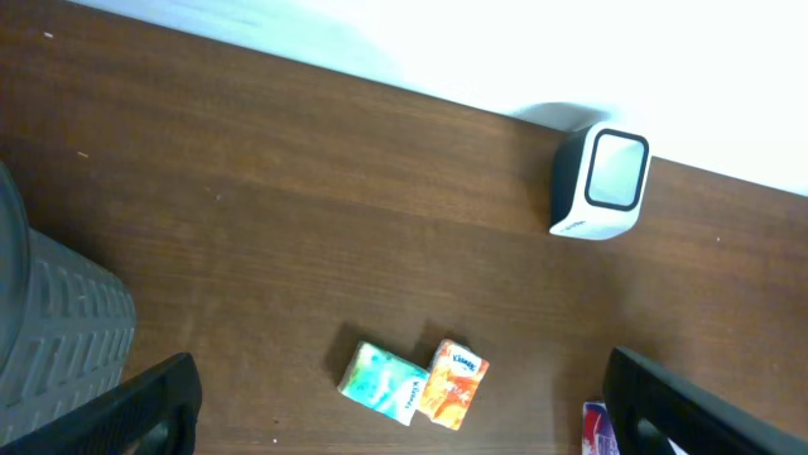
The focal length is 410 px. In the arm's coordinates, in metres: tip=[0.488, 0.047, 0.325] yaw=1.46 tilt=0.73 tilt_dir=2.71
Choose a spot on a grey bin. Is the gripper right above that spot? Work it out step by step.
Grey bin: pixel (66, 301)
Going straight down, the gripper lands at: (314, 335)
Gap right in the picture ≈ -0.143 m
Gap up in the picture ≈ 0.022 m
Picture right, in the arm's axes = (cos(yaw), sin(yaw)) = (cos(1.46), sin(1.46)) = (0.111, 0.994)
Picture up, in the arm's axes = (-sin(yaw), cos(yaw)) = (-0.994, 0.111)
Move = gap right · picture right + gap up · picture up = -0.143 · (0.111, 0.994) + 0.022 · (-0.994, 0.111) = (-0.038, -0.140) m
New position = tip + move = (0.488, 0.047) + (-0.038, -0.140) = (0.450, -0.093) m
Length of the move = √((-0.038)² + (-0.140)²) = 0.145 m
Lined up (within 0.02 m)? 0.145 ≥ 0.02, so no
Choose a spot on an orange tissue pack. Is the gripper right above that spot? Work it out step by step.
Orange tissue pack: pixel (458, 367)
Going straight down, the gripper lands at: (314, 335)
Gap right in the picture ≈ 0.144 m
Gap up in the picture ≈ -0.030 m
Picture right, in the arm's axes = (cos(yaw), sin(yaw)) = (cos(1.46), sin(1.46)) = (0.111, 0.994)
Picture up, in the arm's axes = (-sin(yaw), cos(yaw)) = (-0.994, 0.111)
Move = gap right · picture right + gap up · picture up = 0.144 · (0.111, 0.994) + (-0.030) · (-0.994, 0.111) = (0.046, 0.140) m
New position = tip + move = (0.488, 0.047) + (0.046, 0.140) = (0.534, 0.187) m
Length of the move = √(0.046² + 0.140²) = 0.147 m
Lined up (within 0.02 m)? 0.147 ≥ 0.02, so no
